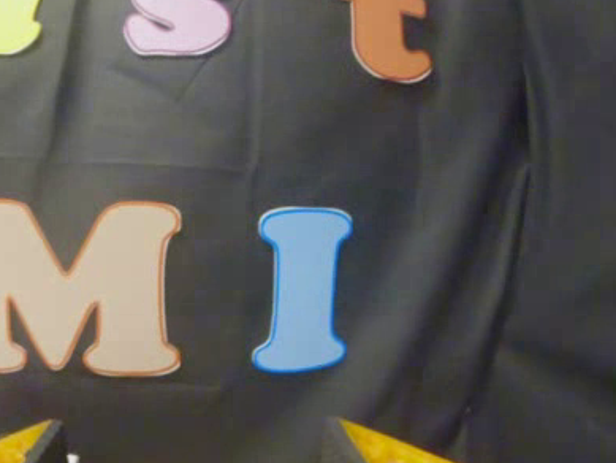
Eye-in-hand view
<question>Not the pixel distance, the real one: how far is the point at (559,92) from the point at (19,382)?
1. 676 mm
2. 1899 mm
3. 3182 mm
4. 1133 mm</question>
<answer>4</answer>
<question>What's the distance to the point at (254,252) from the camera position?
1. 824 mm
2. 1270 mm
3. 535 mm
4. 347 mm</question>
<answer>1</answer>
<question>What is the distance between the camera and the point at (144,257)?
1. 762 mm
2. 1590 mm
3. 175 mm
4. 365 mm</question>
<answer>1</answer>
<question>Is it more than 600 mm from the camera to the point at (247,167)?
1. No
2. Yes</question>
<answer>2</answer>
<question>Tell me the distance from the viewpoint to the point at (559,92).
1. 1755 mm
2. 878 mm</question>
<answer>2</answer>
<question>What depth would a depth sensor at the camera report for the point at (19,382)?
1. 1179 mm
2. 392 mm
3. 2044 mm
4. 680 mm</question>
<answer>4</answer>
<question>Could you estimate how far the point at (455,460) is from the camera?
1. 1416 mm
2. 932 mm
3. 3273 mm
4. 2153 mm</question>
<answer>2</answer>
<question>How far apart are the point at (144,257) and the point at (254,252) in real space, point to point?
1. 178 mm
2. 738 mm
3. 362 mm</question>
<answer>1</answer>
